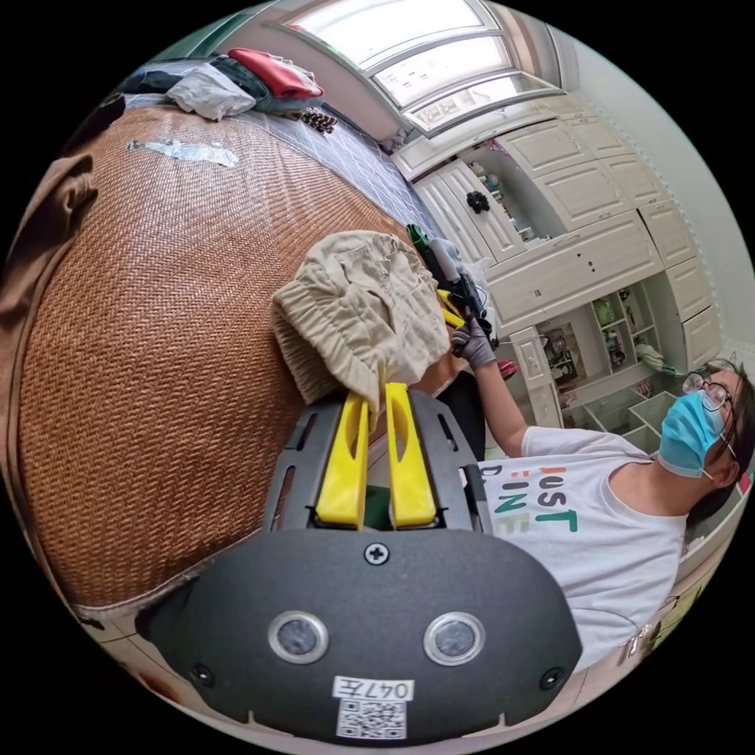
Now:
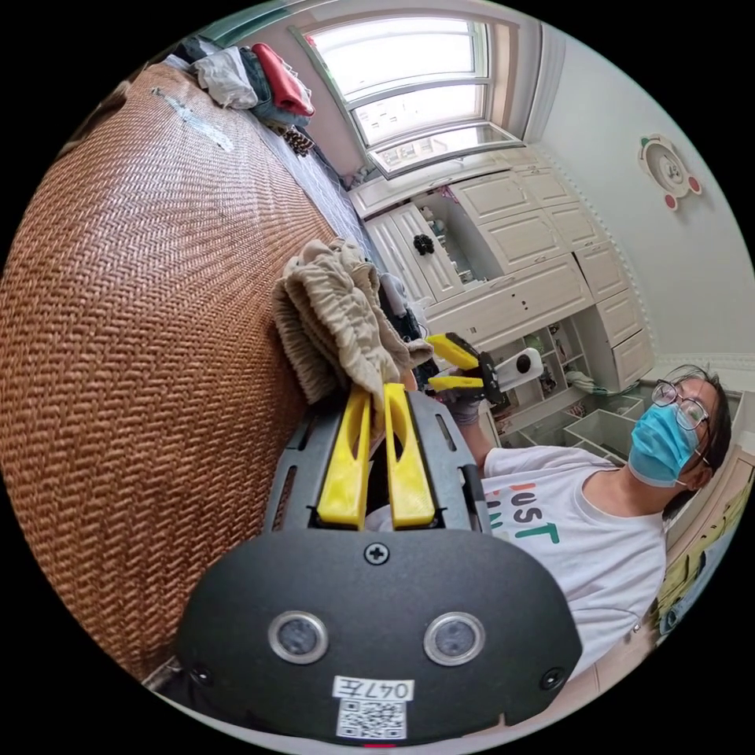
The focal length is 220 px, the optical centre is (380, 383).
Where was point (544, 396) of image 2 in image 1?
[612, 370]
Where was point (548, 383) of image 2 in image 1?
[617, 355]
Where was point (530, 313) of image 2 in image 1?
[597, 276]
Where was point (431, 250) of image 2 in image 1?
[486, 207]
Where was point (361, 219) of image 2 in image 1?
[408, 181]
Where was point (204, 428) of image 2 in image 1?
[226, 421]
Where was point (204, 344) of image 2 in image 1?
[221, 363]
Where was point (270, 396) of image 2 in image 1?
[281, 391]
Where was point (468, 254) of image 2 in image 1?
[528, 209]
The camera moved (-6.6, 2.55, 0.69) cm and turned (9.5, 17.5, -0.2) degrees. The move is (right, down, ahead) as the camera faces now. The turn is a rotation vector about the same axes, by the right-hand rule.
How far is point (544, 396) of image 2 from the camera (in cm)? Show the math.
Same point in image 1: (612, 370)
Lens distortion: too large to triangulate
Depth by eye ~ 224.0 cm
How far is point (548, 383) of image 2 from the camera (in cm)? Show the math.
Same point in image 1: (617, 355)
Lens distortion: too large to triangulate
Depth by eye ~ 222.1 cm
